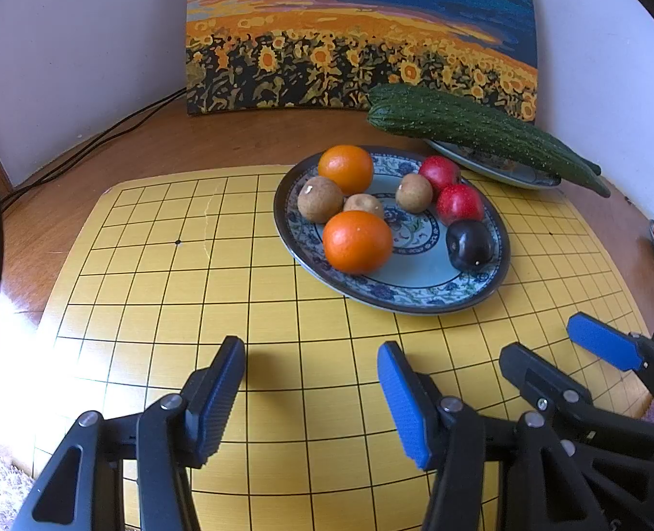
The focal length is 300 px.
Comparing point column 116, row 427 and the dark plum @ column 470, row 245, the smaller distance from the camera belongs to point column 116, row 427.
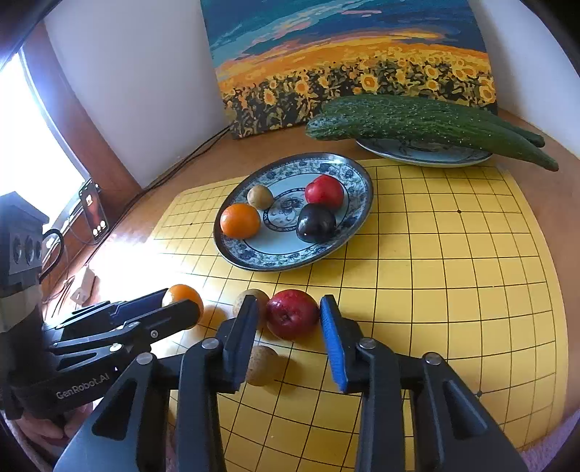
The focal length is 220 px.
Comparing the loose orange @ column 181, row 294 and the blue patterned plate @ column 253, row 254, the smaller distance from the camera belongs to the loose orange.
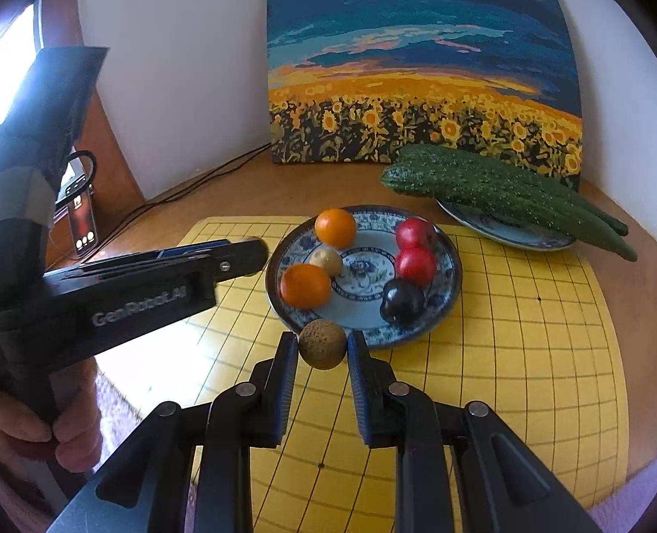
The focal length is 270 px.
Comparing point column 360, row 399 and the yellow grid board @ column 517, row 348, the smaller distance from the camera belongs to point column 360, row 399.
